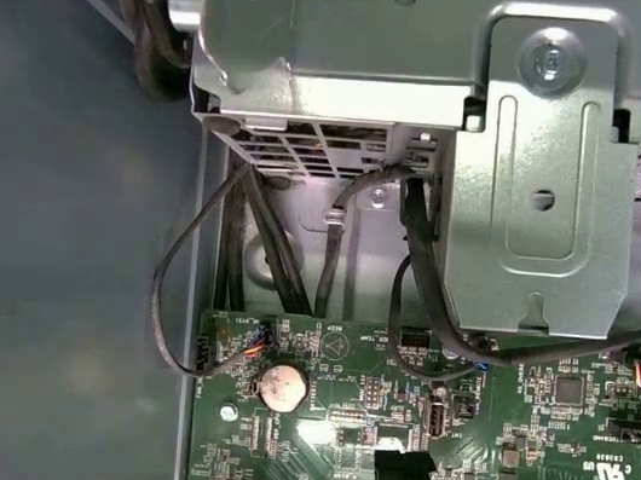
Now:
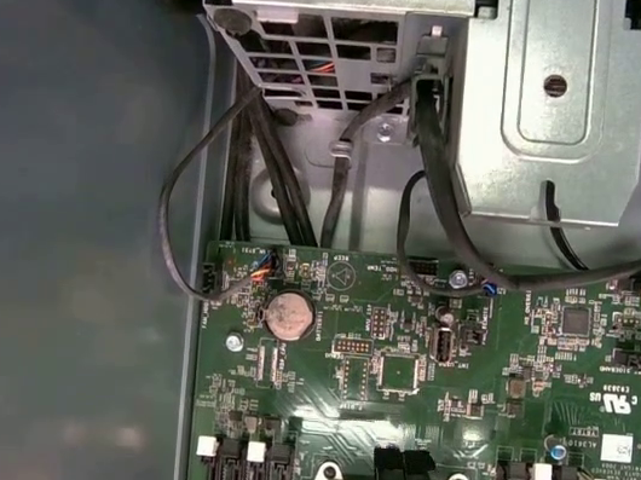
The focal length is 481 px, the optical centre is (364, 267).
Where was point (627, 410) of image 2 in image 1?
[620, 479]
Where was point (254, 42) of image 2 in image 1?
[244, 137]
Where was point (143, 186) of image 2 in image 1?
[134, 279]
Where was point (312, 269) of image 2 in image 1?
[306, 339]
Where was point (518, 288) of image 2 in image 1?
[510, 363]
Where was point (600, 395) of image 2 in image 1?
[593, 465]
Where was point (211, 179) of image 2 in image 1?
[204, 249]
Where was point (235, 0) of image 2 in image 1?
[223, 110]
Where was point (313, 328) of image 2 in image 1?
[307, 398]
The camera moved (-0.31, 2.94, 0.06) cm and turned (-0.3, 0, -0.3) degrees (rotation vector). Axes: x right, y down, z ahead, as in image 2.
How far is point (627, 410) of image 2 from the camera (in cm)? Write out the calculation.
In image 1: (620, 479)
Lens distortion: small
With the camera's turn undone = (620, 479) rotated by (0.3, 0, 0.3) degrees = (618, 477)
Parallax in y = 477 - 410 = 67 px
Pixels from centre = 477 - 267 = 210 px
Depth = (focal length * move down - pixels from centre * move ahead) / parallax = (481 * 2.94 - 210 * 0.06) / 67 = (1414.14 - 12.6) / 67 = 1401.54 / 67 = 20.9 cm
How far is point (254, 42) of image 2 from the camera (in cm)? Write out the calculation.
In image 1: (244, 137)
Lens distortion: small
With the camera's turn undone = (244, 137) rotated by (0.3, 0, 0.3) degrees = (245, 134)
Parallax in y = 134 - 42 = 92 px
Pixels from centre = 134 - 267 = -133 px
Depth = (focal length * move down - pixels from centre * move ahead) / parallax = (481 * 2.94 - (-133) * 0.06) / 92 = (1414.14 - (-7.98)) / 92 = 1422.12 / 92 = 15.5 cm
